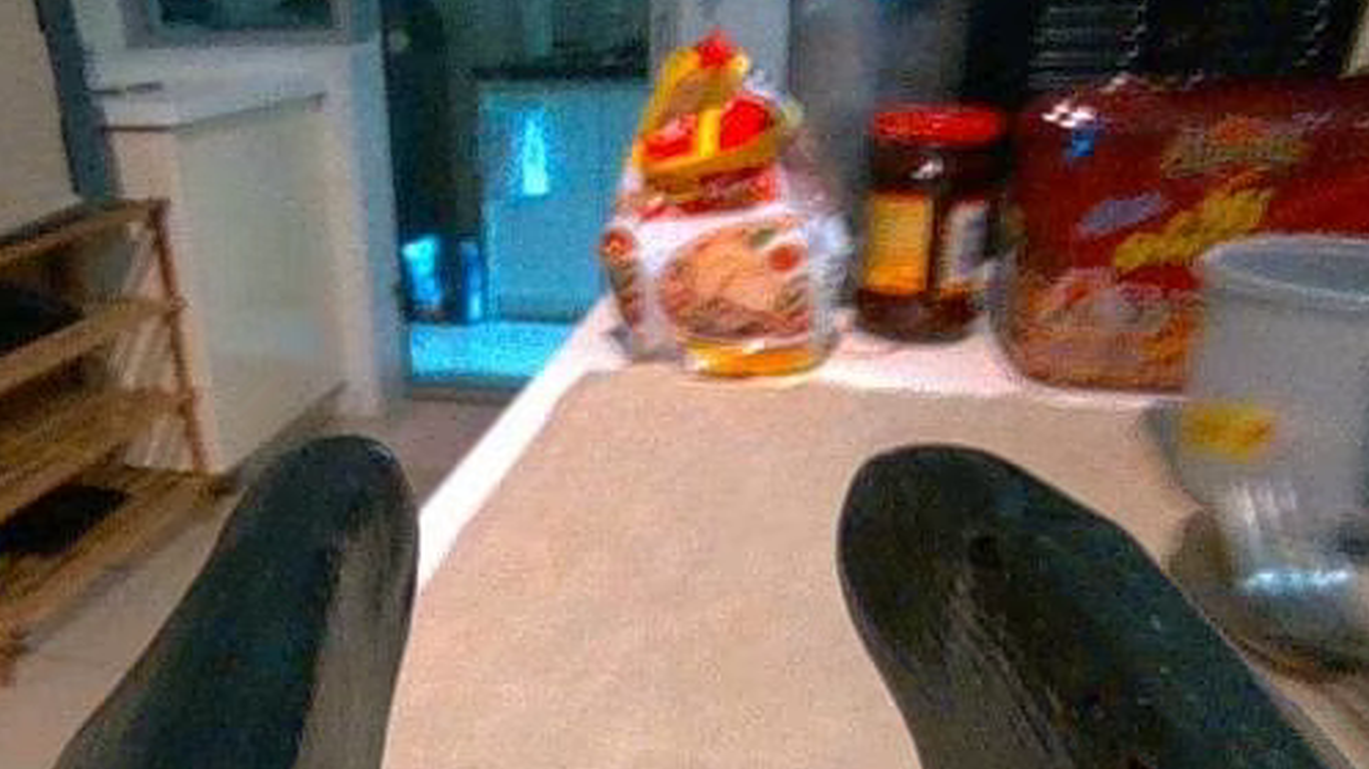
Q: Grasp planning: width of the red-lidded jar at (938, 160) (mm)? A rough figure will do. Answer in a sentence.
A: The real width of the red-lidded jar at (938, 160) is roughly 56 mm.
Q: what depth is the fork at (1293, 578) at
Use mm. A rough figure will do. Answer in a sentence.
A: From the viewpoint of this photo, the fork at (1293, 578) is 298 mm away.
Q: Tell me how far into the scene the red-lidded jar at (938, 160) sits, measured from the camera. Use mm. A rough figure will do. Answer in a sentence.
A: The red-lidded jar at (938, 160) appears at a camera distance of 509 mm.
Q: Sanity check: how long is the fork at (1293, 578) really (mm)? A rough figure will do. Answer in a sentence.
A: Judging from the image, the fork at (1293, 578) is about 59 mm long.
